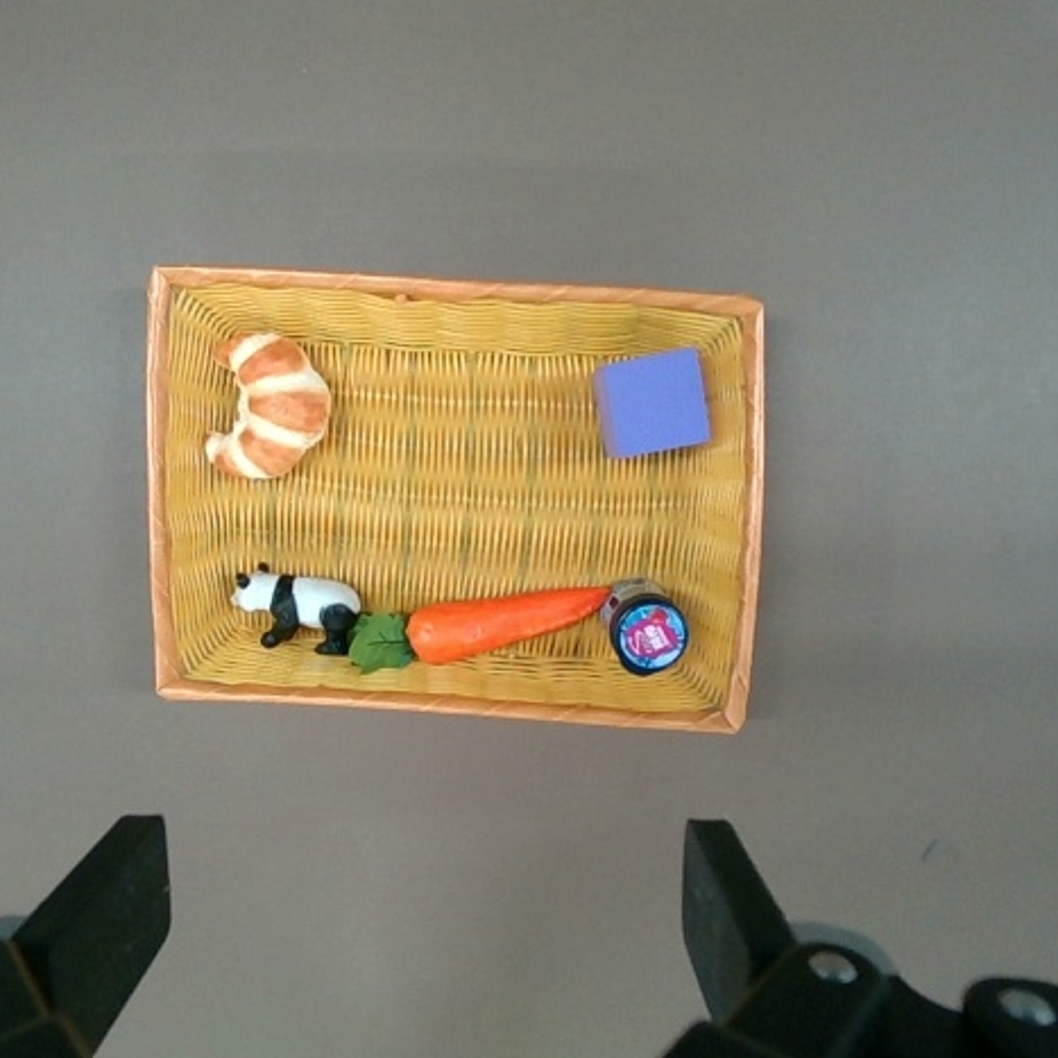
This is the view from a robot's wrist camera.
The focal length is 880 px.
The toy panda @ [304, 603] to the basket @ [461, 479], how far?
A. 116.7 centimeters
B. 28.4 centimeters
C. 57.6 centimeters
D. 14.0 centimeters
D
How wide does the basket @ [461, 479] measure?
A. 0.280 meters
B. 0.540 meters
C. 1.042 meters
A
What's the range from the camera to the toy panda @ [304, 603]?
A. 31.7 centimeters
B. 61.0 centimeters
B
